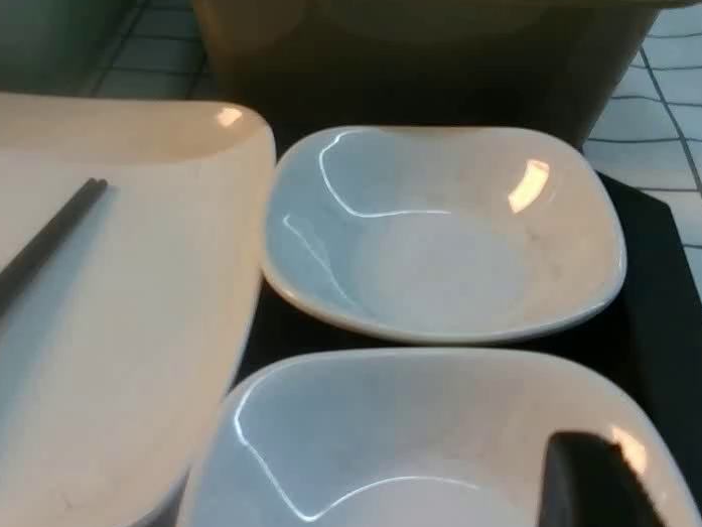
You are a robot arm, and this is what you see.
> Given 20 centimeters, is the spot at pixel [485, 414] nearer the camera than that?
No
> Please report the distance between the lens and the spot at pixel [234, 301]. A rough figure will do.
33 centimeters
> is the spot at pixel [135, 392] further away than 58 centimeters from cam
No
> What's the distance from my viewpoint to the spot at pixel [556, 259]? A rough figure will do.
35 centimeters
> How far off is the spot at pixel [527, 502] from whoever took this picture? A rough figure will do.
28 centimeters
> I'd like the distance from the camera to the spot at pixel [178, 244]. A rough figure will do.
36 centimeters
